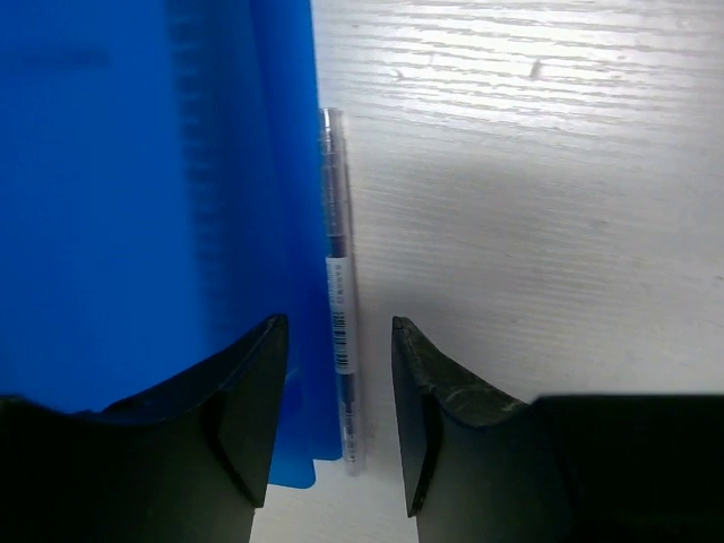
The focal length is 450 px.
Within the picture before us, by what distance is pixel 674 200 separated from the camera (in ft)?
0.456

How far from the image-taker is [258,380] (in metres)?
0.102

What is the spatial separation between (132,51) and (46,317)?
0.425ft

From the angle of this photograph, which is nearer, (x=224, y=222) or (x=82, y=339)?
(x=224, y=222)

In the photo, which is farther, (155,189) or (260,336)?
(155,189)

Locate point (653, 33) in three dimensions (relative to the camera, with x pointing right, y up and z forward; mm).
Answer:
(88, 71, 129)

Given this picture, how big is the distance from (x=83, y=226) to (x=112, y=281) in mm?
25

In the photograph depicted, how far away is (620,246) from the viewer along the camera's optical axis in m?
0.147

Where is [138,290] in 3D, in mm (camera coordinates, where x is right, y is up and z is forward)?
(-91, -6, 187)

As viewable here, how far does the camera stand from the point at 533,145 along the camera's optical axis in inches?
5.74

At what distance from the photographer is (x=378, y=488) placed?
201mm

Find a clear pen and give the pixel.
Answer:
(337, 226)

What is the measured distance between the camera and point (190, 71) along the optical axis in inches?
5.93

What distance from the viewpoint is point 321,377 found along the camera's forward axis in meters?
0.186

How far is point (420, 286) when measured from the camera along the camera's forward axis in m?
0.170

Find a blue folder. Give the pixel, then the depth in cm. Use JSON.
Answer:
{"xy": [136, 204], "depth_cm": 17.4}

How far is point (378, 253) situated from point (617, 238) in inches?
3.22

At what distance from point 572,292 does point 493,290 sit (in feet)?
0.088

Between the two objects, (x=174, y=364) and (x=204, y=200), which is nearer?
(x=204, y=200)
